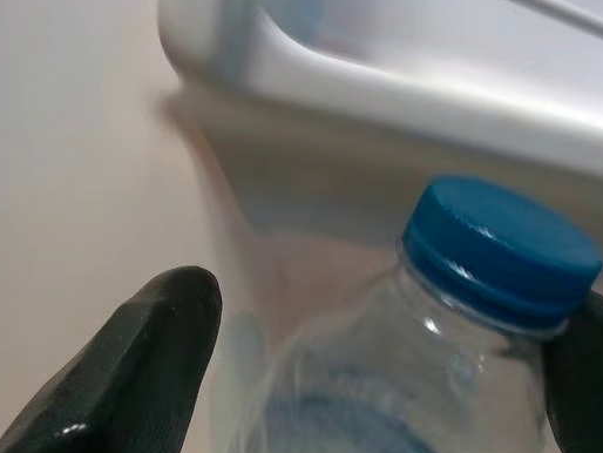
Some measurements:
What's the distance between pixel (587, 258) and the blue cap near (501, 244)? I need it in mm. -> I'd say 14mm.
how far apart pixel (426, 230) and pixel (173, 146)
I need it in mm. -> Best guess: 78mm.
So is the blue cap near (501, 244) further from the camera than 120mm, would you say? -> no
